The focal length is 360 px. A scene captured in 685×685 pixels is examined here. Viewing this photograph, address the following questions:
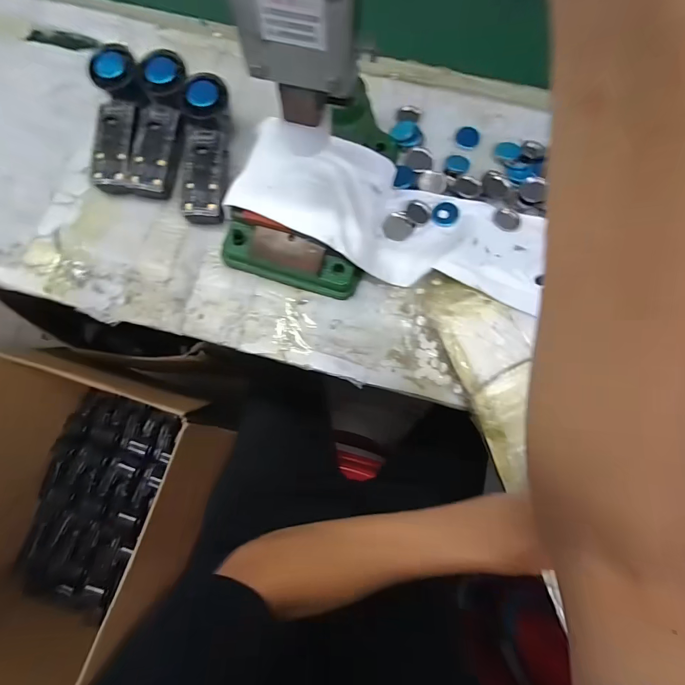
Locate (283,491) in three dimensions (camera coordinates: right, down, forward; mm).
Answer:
(-93, 238, 580)

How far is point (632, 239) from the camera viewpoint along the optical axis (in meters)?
0.11

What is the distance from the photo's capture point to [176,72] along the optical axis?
16.40 inches

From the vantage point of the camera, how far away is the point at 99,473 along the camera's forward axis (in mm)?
949

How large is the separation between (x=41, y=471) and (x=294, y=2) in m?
1.18

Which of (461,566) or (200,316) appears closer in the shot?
(461,566)

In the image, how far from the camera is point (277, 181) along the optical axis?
1.296 feet

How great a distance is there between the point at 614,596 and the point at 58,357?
0.92 metres

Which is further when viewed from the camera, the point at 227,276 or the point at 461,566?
the point at 227,276

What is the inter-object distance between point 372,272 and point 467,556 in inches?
10.95

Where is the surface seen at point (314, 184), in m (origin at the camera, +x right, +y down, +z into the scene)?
(-0.031, -0.170, 0.392)

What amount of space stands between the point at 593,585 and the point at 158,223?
49.3 cm

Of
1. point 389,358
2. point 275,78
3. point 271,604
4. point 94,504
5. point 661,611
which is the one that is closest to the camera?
point 661,611

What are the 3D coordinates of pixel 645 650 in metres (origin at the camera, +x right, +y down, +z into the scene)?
(0.131, 0.133, 0.157)

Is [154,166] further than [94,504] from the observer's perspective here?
No

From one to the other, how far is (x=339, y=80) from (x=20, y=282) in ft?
1.38

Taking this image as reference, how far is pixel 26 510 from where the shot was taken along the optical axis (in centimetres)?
92.5

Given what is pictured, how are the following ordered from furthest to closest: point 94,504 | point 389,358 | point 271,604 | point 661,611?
1. point 94,504
2. point 389,358
3. point 271,604
4. point 661,611

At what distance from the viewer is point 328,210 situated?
0.39m

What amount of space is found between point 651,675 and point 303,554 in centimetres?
22.3

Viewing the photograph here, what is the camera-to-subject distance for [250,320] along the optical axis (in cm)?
40.7

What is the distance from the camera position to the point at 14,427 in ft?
2.76

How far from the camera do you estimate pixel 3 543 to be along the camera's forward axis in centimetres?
88.2
